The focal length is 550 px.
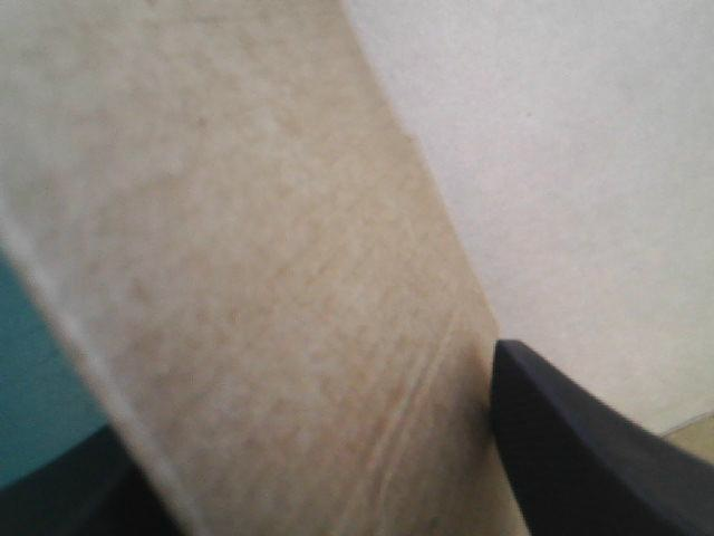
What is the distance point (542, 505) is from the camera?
0.308 ft

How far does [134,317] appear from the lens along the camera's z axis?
62mm

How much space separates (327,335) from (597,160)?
10.8 cm

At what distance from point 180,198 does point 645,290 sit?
146 millimetres

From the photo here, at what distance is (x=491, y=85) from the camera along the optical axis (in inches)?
6.01

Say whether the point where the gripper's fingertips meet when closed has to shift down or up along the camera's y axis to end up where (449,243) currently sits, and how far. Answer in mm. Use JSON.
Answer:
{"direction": "up", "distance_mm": 31}

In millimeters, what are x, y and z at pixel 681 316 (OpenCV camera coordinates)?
(99, 23, 169)

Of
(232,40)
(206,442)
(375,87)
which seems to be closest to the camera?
(206,442)

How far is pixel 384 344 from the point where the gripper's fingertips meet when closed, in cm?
2.2

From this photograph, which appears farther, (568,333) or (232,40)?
(568,333)

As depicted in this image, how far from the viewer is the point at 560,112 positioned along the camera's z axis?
0.155 metres

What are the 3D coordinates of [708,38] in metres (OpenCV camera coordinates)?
(0.097, -0.055, 0.152)

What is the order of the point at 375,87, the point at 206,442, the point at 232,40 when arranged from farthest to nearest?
the point at 375,87 → the point at 232,40 → the point at 206,442

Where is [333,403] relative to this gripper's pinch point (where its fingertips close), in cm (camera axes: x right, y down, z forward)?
(-0.5, -0.7, -3.6)

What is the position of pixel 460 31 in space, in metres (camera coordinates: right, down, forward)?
(0.029, -0.056, 0.150)

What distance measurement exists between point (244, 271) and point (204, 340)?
0.042ft

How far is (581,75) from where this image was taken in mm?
153

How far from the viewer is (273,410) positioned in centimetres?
7.4

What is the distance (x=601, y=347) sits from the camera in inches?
6.67

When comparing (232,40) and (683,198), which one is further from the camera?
(683,198)

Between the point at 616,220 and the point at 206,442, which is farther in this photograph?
the point at 616,220

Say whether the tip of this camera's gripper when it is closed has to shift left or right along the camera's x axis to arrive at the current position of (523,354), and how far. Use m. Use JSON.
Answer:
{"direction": "right", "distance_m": 0.032}

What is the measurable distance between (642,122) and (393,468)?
121mm

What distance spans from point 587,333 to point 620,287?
1.7cm

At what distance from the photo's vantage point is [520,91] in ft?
0.503

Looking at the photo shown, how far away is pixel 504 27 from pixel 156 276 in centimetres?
12.2

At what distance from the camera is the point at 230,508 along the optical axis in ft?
0.212
